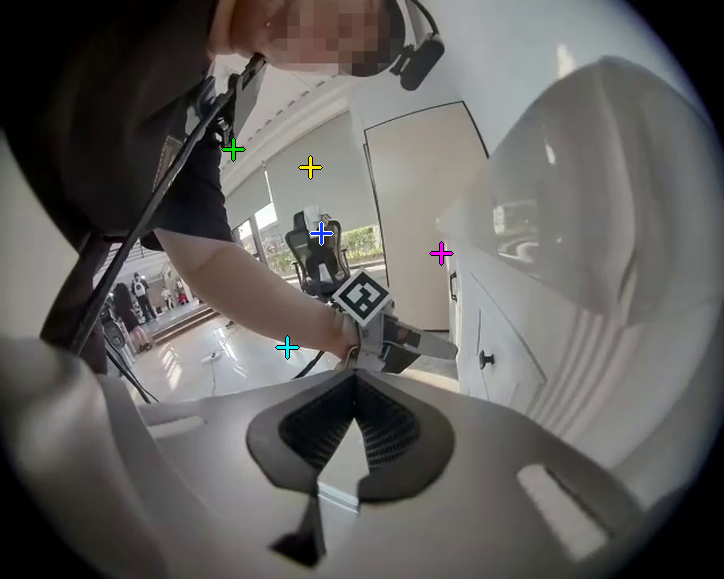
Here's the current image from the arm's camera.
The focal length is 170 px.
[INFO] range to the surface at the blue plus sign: 1.52 m.
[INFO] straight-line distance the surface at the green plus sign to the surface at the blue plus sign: 2.72 m.
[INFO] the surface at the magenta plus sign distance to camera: 1.18 m.
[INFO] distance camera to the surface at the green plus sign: 2.12 m.
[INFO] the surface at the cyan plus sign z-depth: 1.59 m.
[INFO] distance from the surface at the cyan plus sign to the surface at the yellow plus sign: 2.44 m.
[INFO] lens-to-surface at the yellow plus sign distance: 2.19 m.
